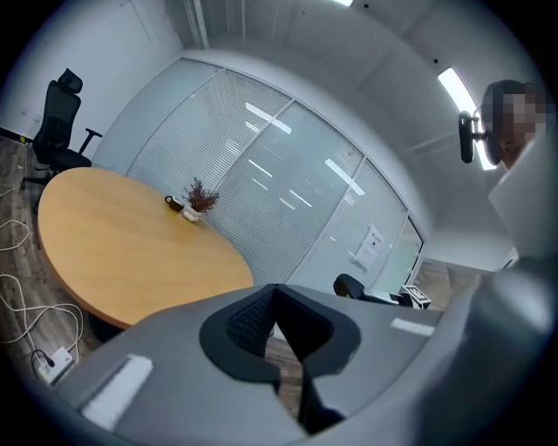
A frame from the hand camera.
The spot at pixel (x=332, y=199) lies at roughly 105 centimeters from the camera.
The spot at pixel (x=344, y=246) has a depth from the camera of 107 centimeters.
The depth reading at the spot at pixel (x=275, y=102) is 97 centimeters.
